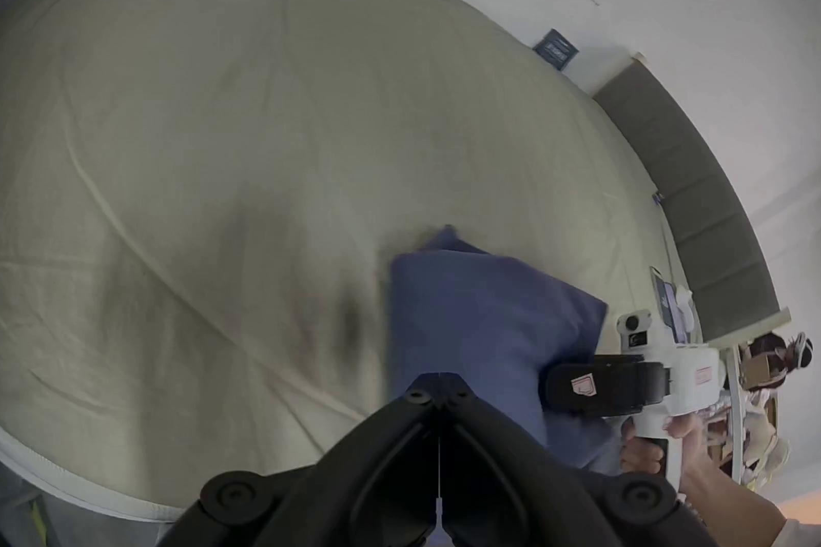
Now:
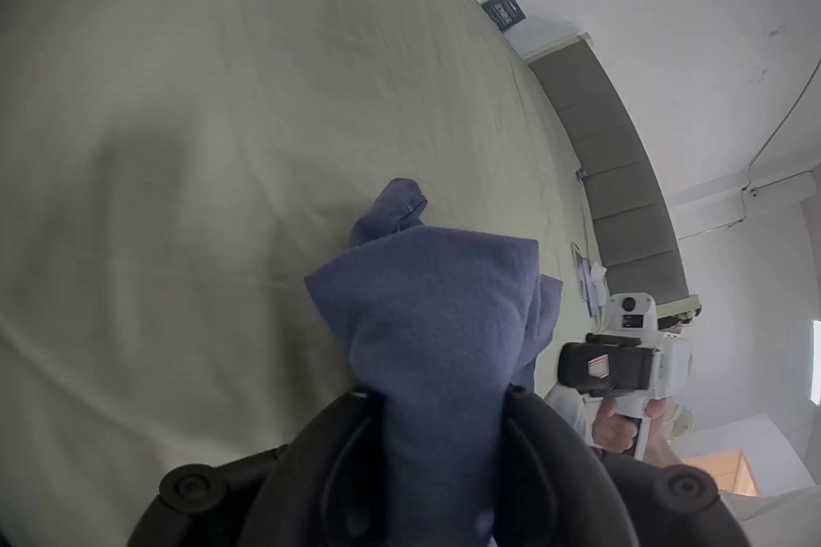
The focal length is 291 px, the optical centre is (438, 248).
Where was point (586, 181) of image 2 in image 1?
[664, 204]
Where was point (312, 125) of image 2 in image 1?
[372, 178]
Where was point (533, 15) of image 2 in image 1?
[584, 46]
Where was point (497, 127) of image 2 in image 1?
[550, 162]
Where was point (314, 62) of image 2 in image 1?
[370, 133]
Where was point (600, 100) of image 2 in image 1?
[665, 118]
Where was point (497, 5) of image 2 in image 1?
[548, 45]
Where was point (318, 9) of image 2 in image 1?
[369, 91]
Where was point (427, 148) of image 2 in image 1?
[471, 187]
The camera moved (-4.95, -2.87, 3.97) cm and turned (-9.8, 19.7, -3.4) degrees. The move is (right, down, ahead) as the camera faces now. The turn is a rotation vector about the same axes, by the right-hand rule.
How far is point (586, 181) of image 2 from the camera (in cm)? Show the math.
Match in image 1: (664, 204)
Lens distortion: too large to triangulate
Estimated depth ≈ 94.2 cm
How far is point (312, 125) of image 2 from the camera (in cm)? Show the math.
Match in image 1: (372, 178)
Lens distortion: too large to triangulate
Estimated depth ≈ 13.9 cm
